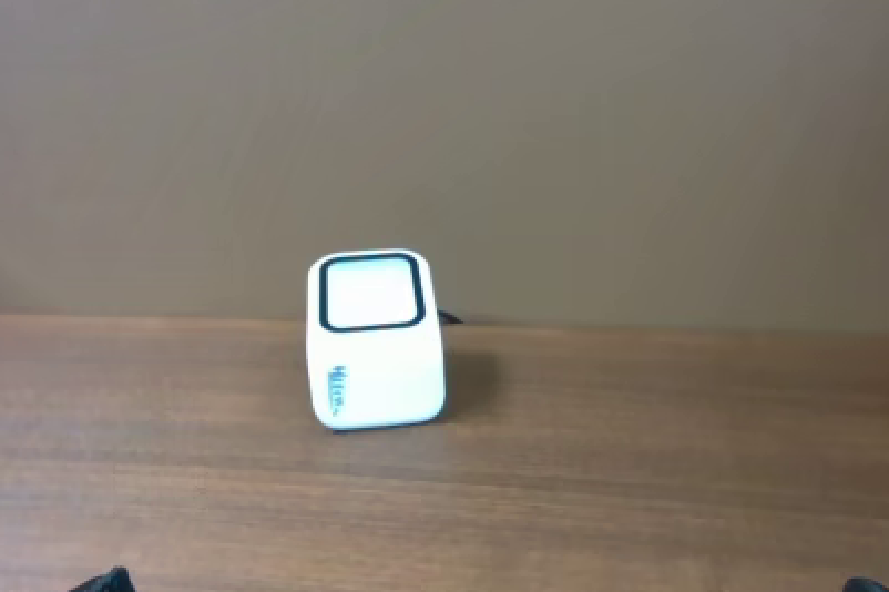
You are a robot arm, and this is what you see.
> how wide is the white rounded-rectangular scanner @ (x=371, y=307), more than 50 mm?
Yes.
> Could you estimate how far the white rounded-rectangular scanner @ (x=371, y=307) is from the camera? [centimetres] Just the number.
50.4
